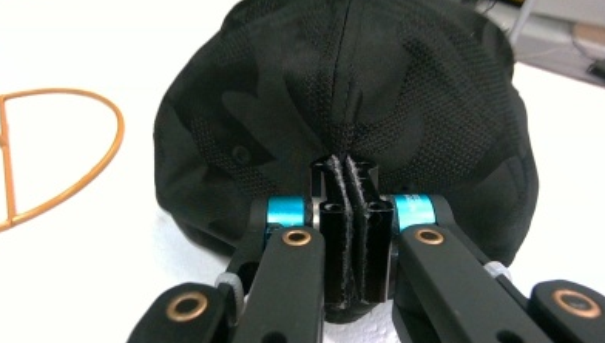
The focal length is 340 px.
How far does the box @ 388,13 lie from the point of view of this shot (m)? I can't find the box in this picture.
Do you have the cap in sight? yes
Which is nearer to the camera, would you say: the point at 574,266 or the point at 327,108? the point at 327,108
